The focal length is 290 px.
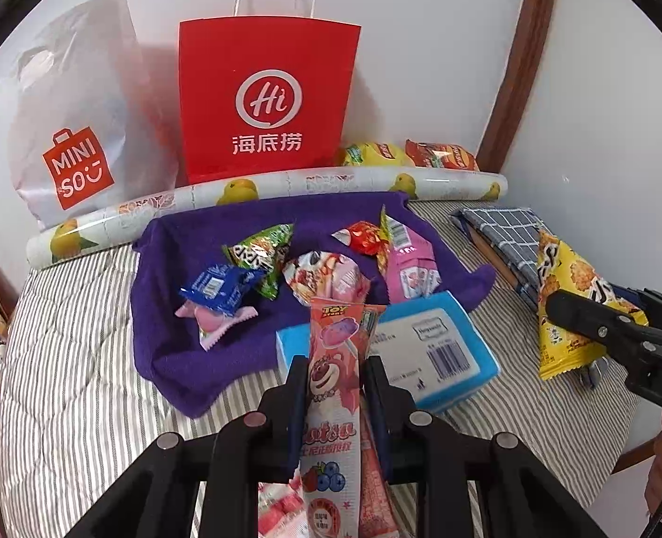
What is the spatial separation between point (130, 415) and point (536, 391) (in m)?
0.398

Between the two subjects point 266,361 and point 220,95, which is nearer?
point 266,361

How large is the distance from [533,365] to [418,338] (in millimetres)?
189

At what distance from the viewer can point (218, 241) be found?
327 millimetres

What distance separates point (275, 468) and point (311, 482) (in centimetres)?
2.5

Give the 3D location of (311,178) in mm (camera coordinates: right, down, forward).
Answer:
(-25, -120, 370)

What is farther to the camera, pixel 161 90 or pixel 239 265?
pixel 161 90

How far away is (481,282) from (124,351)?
37.2 cm

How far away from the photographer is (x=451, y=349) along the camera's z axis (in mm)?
196

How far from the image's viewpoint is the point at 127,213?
0.283 metres

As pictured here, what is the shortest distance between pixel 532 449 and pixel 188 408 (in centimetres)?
31.2

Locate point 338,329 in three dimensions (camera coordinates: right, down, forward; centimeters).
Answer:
(0.3, 2.4, 11.3)

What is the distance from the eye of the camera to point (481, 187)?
1.640ft

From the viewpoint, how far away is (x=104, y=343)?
0.216 m

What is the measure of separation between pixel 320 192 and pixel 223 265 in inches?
7.24

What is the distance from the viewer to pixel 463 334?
20.7 cm

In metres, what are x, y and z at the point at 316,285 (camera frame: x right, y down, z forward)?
(-0.013, 0.014, 0.247)

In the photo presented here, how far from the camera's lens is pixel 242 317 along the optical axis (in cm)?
22.6

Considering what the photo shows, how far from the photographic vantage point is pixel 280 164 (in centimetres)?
39.4

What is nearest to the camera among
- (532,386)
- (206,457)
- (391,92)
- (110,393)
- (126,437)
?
(206,457)

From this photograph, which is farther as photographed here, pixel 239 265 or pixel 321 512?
pixel 239 265

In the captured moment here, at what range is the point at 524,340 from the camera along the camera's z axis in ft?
0.941

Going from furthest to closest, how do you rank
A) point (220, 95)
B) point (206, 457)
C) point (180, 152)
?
point (180, 152), point (220, 95), point (206, 457)
